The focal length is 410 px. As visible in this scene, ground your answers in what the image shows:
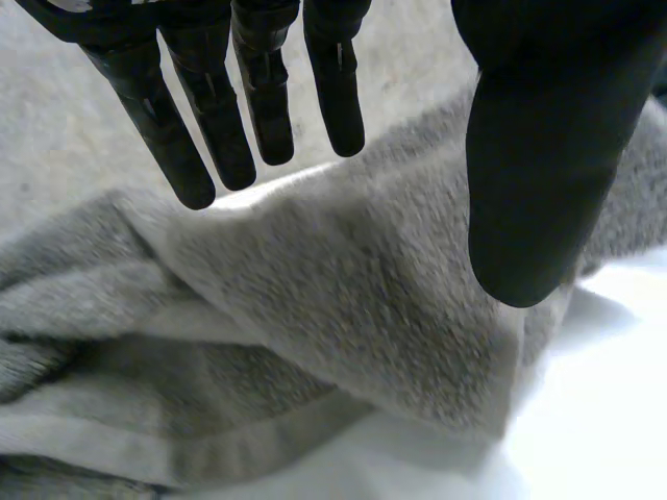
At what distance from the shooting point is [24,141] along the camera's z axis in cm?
55.7

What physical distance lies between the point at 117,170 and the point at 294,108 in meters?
0.30

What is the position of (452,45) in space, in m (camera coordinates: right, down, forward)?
(0.241, -0.425, 0.828)

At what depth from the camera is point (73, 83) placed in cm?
56.5

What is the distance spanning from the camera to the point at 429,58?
0.81 meters

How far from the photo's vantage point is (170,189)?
0.66m

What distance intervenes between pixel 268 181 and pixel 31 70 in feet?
1.18

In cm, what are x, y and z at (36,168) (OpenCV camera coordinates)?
(-41.9, -12.0, 57.0)

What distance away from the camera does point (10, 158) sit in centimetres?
55.5

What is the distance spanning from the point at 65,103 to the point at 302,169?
0.37 meters

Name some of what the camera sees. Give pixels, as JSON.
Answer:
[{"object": "grey towel", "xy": [314, 344]}]

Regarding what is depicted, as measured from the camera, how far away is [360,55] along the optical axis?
2.442 feet

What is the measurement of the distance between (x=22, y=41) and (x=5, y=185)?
19.2cm

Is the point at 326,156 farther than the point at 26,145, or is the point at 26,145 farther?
the point at 326,156

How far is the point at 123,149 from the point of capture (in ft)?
2.01

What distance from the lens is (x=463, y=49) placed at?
0.84 m
